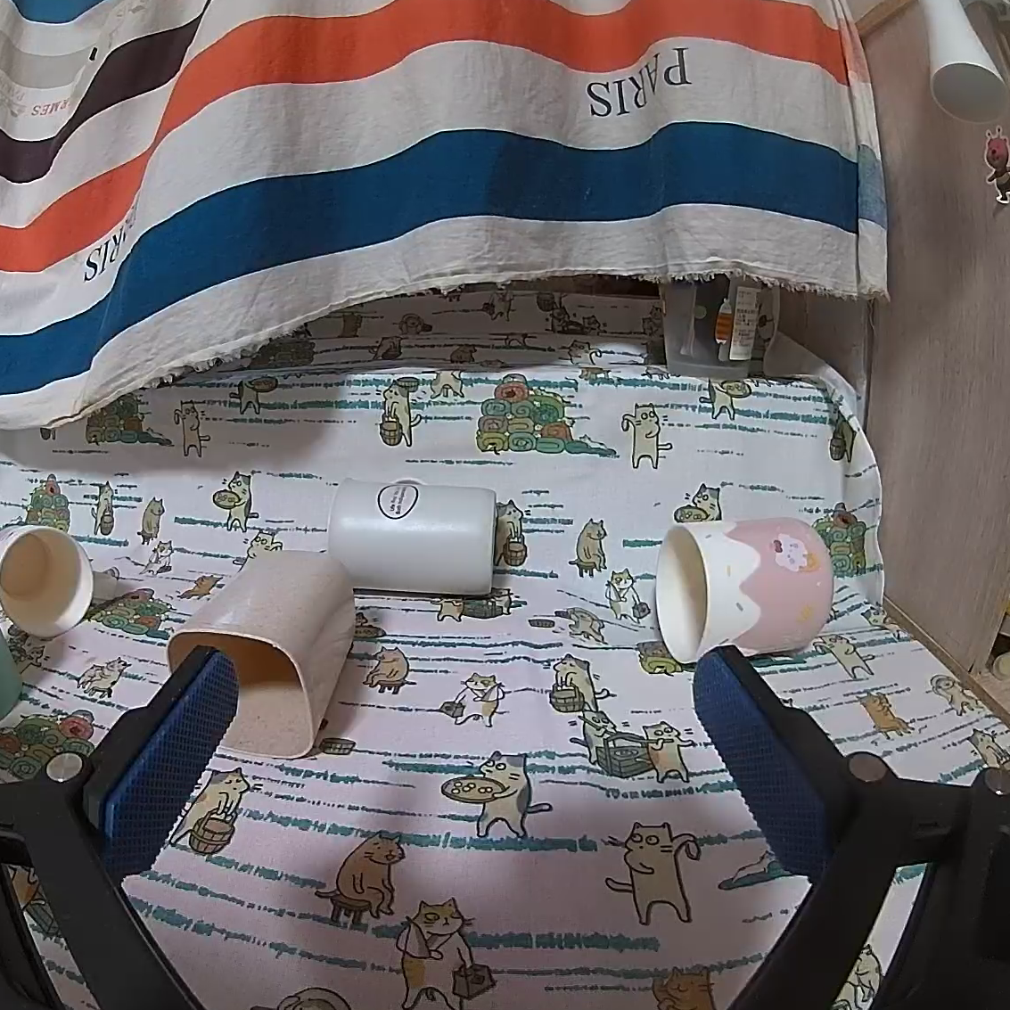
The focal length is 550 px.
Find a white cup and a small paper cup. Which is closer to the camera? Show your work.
White cup: pixel (414, 535), depth ≈ 35.6 cm
Small paper cup: pixel (41, 578), depth ≈ 31.3 cm
Comparison: 31.3 < 35.6
Closer: small paper cup
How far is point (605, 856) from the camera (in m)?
0.171
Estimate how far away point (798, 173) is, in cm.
29.7
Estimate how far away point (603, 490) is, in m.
0.423
